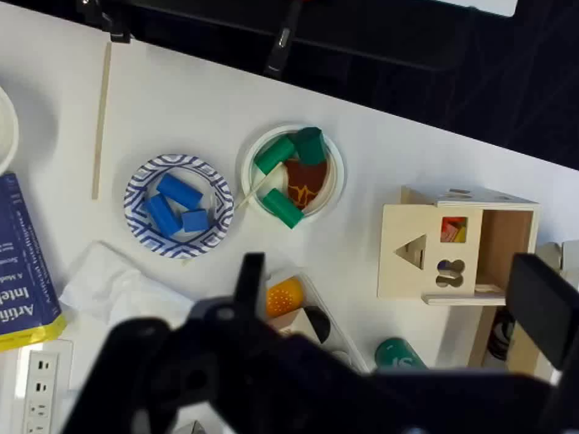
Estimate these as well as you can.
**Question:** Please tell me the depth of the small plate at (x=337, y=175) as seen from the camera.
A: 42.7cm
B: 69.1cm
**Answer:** B

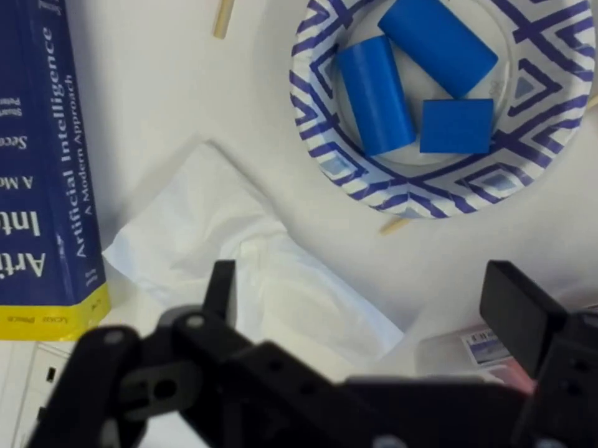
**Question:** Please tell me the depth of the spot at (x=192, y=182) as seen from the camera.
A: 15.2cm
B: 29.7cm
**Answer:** B

